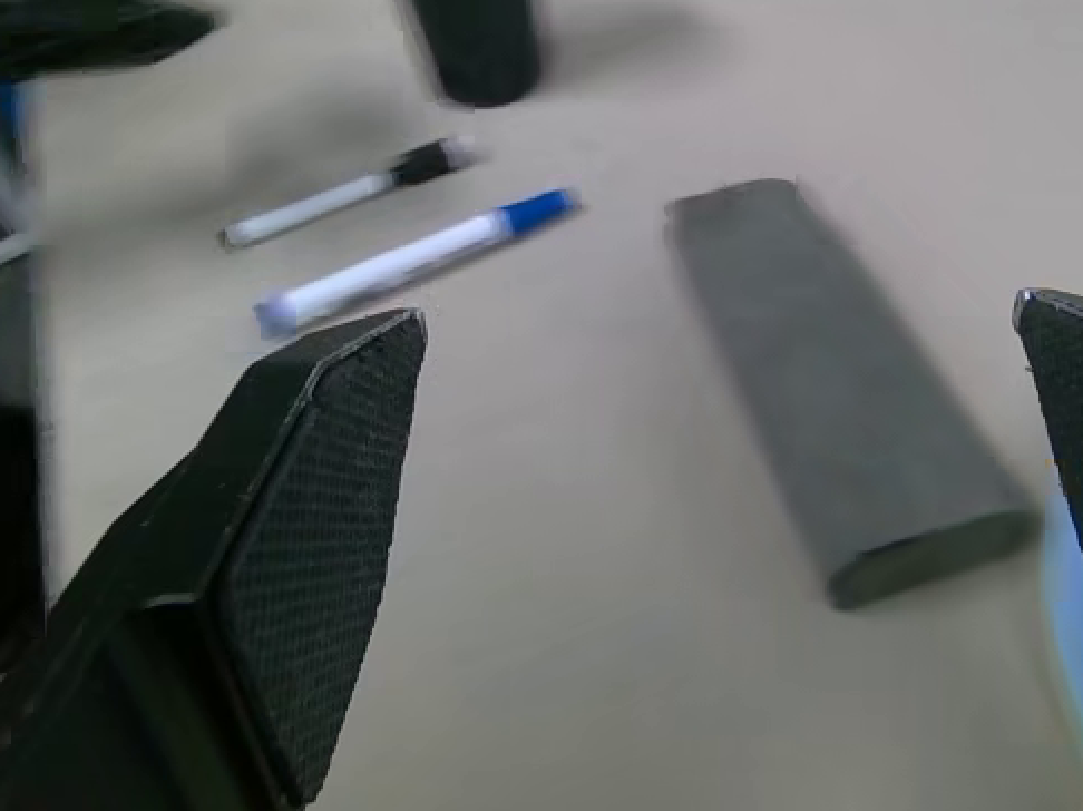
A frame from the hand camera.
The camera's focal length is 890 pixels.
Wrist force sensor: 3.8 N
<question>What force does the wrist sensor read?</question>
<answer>The wrist force sensor reads 3.8 N.</answer>
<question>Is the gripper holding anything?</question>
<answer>No, the gripper is open and doesn't appear to be holding anything.</answer>
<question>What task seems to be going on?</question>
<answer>Picking up or sorting tabletop items.</answer>
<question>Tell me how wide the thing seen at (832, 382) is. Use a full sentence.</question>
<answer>The real width of the thing seen at (832, 382) is roughly 0.056 m.</answer>
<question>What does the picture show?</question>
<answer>A blurry view past open black gripper fingers of a pale surface with two markers, a long grey block-like object, a dark object at the top and part of something light blue at the right edge.</answer>
